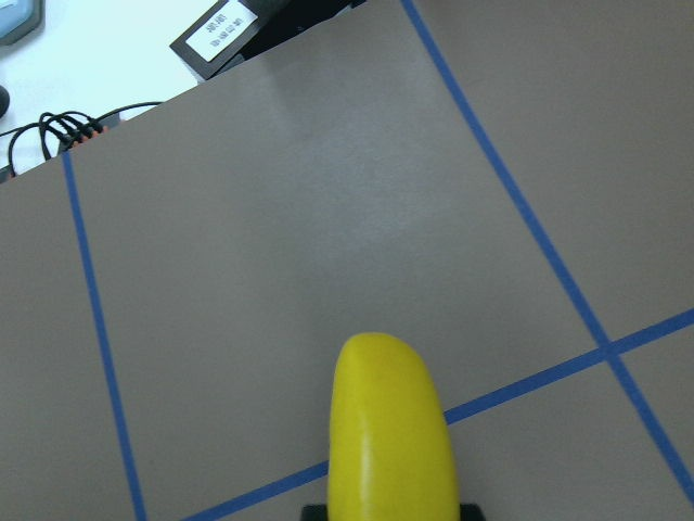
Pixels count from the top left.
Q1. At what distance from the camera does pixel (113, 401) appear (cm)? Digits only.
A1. 45.3

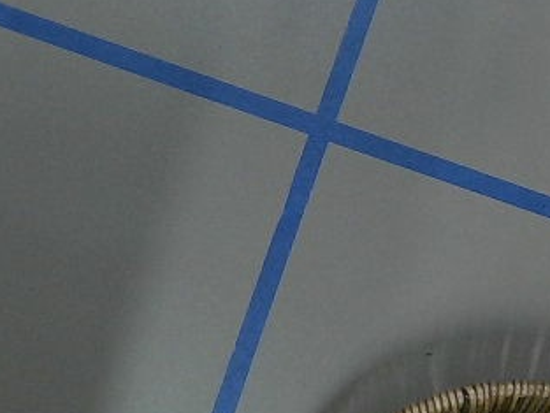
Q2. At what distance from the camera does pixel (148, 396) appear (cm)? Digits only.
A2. 37.0

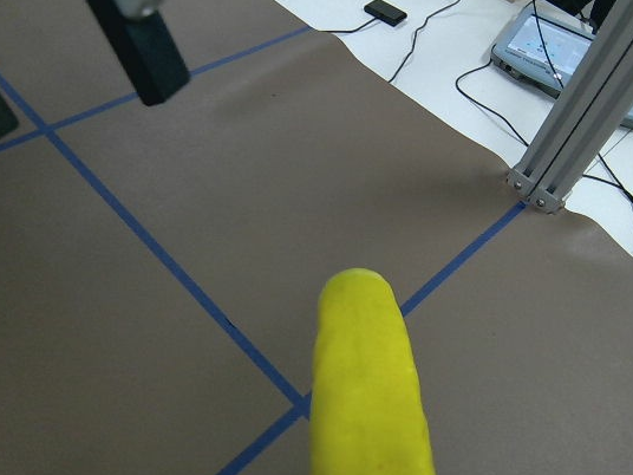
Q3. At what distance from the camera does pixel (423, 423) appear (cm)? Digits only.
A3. 15.4

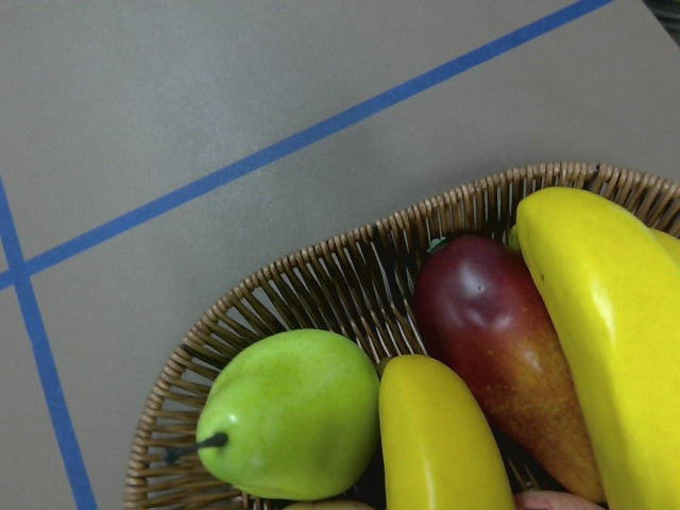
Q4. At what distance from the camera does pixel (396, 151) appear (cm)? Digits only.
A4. 28.2

